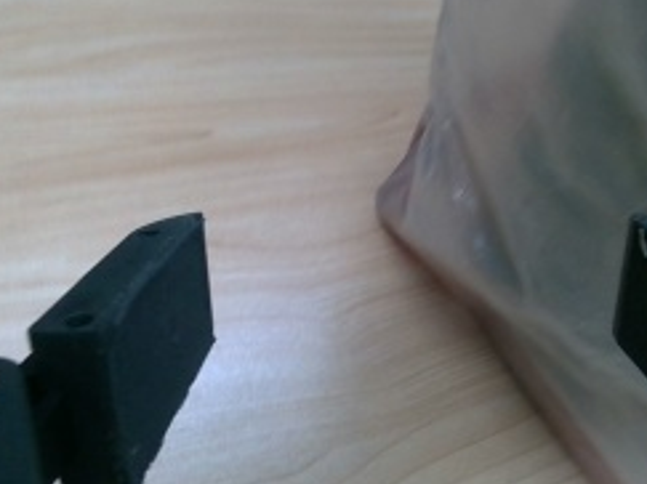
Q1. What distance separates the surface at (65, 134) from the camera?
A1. 25.6 cm.

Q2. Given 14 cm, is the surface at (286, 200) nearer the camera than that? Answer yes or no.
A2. No.

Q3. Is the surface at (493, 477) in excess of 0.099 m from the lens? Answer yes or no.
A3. Yes.

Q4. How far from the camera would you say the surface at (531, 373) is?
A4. 21.4 cm.

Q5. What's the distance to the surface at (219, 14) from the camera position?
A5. 32.1 cm.

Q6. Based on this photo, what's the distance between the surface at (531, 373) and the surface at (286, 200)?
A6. 12.3 cm.

